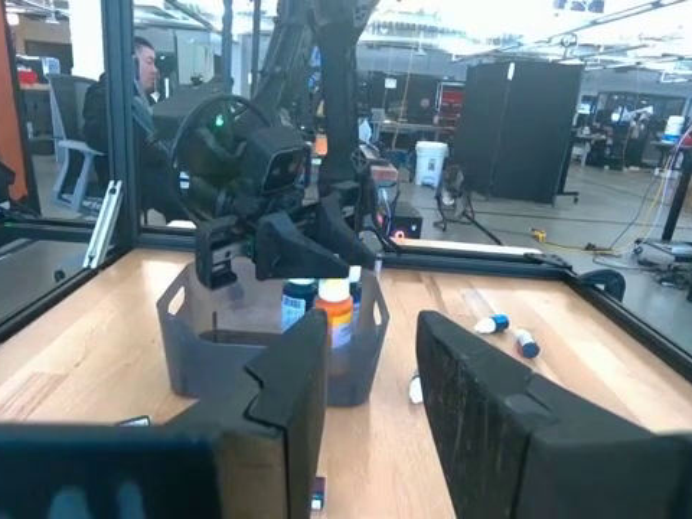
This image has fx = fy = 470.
From the viewpoint of this photo, the surface at 607,203 is 4.64 metres away.
The straight-line distance between the surface at 294,466 and the surface at 632,131 is 5.53 metres.
The segment joining the surface at 607,203 and the surface at 182,353 has a length of 5.10 metres.
The depth of the surface at 632,131 is 4.64 metres.
